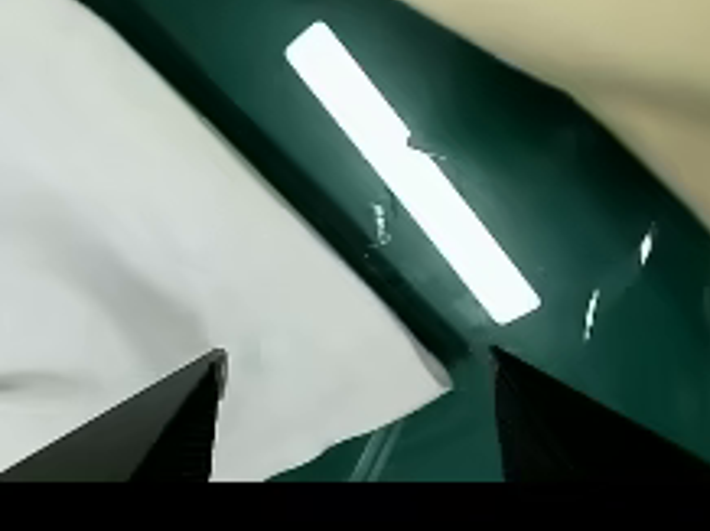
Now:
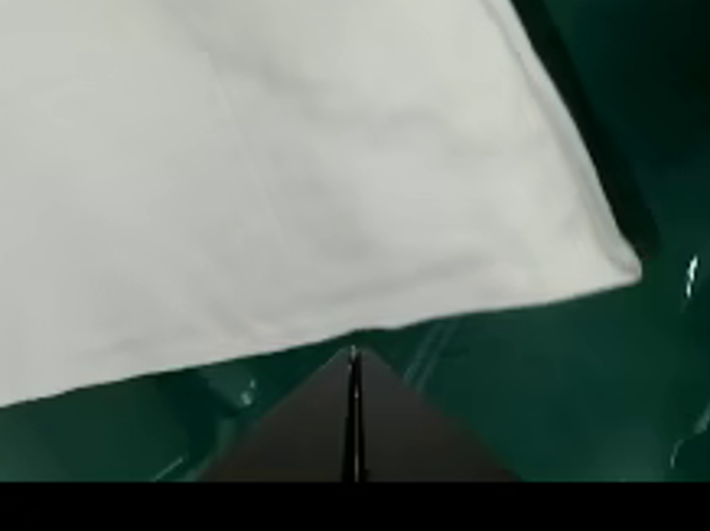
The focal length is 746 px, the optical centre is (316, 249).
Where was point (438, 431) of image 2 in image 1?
on the gripper
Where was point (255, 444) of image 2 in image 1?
on the gripper
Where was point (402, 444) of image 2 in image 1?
on the gripper
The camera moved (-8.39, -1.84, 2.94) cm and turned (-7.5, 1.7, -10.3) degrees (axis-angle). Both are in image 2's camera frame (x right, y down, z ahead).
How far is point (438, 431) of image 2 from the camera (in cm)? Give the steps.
Match in image 1: it moves with the camera, so can't triangulate
Depth by eye ≈ 12.1 cm
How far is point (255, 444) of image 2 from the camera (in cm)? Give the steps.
Match in image 1: it moves with the camera, so can't triangulate
Depth by eye ≈ 11.7 cm
